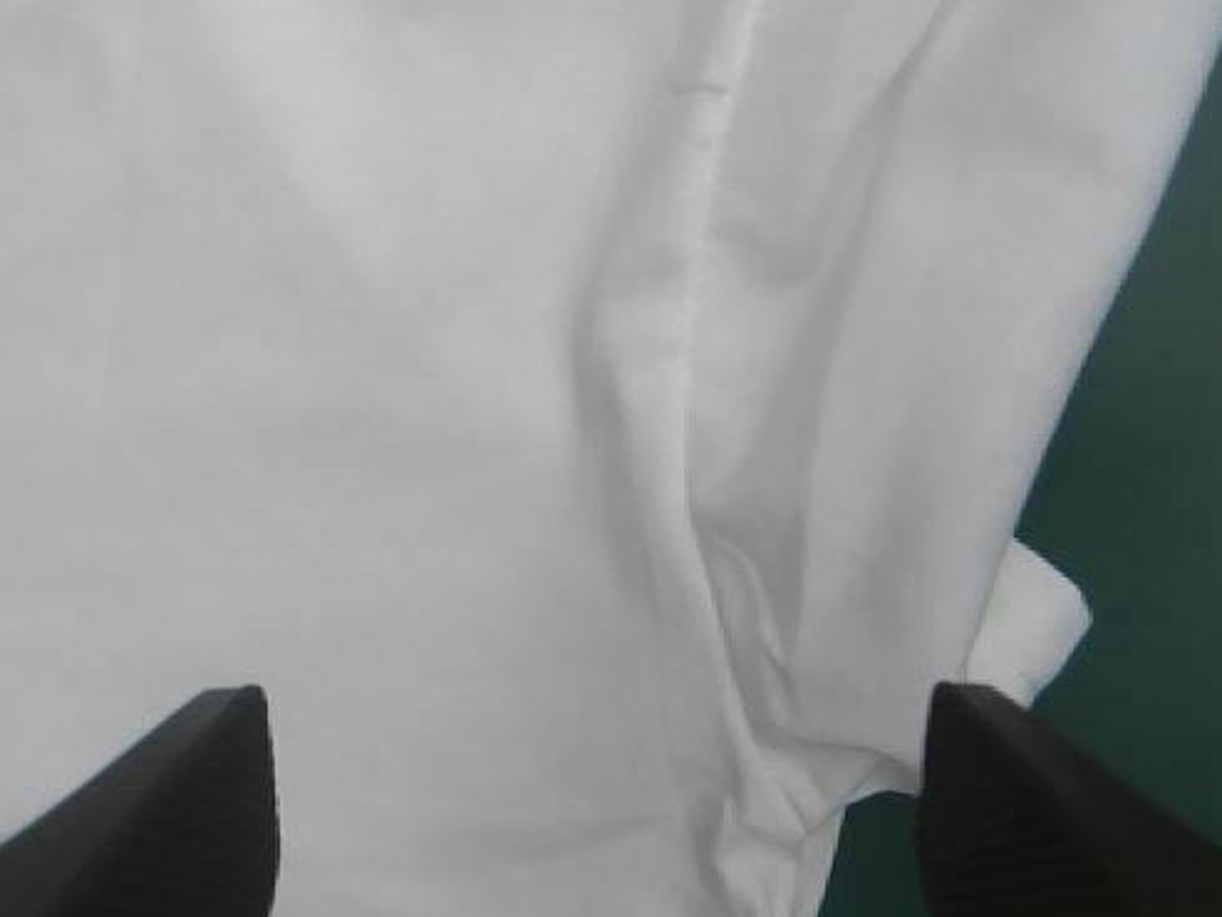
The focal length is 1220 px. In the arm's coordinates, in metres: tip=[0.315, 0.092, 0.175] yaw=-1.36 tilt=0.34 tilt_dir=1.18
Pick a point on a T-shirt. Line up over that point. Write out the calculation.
T-shirt: at (519, 340)
Going straight down, the gripper lands at: (716, 576)
Error right in the picture ≈ -0.040 m
Error up in the picture ≈ 0.035 m
Picture right, in the arm's axes = (cos(yaw), sin(yaw)) = (cos(-1.36), sin(-1.36)) = (0.209, -0.978)
Picture up, in the arm's axes = (-sin(yaw), cos(yaw)) = (0.978, 0.209)
Move = error right × picture right + error up × picture up = -0.040 × (0.209, -0.978) + 0.035 × (0.978, 0.209) = (0.026, 0.046) m
New position = tip + move = (0.315, 0.092) + (0.026, 0.046) = (0.341, 0.138) m
Distance to move = √(0.026² + 0.046²) = 0.053 m
Lined up before the move (within 0.02 m)? 0.053 ≥ 0.02, so no
